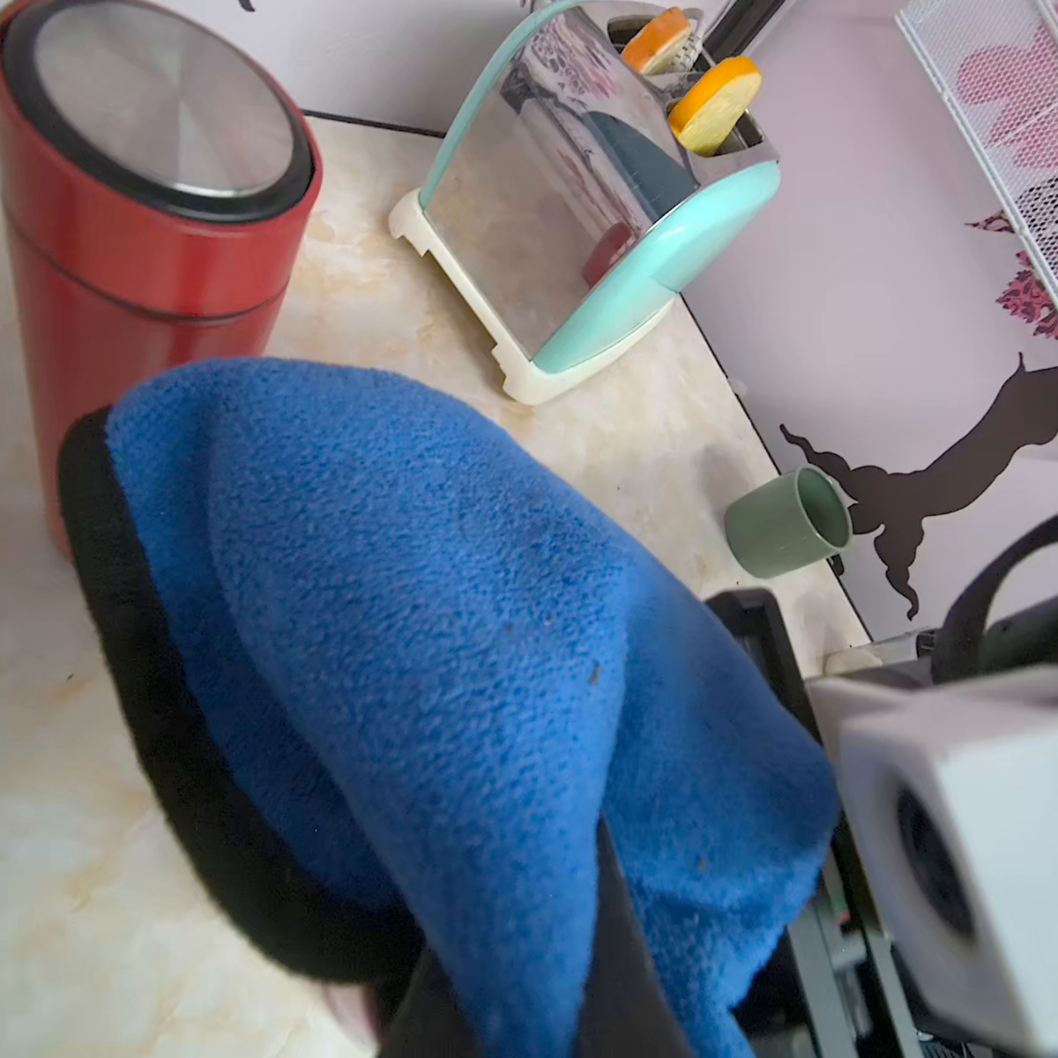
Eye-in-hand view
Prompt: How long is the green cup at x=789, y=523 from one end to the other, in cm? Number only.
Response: 10.5

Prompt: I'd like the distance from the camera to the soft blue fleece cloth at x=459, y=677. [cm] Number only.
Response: 7.4

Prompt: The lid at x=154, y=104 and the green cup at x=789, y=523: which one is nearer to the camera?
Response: lid

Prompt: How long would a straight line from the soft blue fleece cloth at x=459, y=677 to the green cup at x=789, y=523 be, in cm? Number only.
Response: 49.7

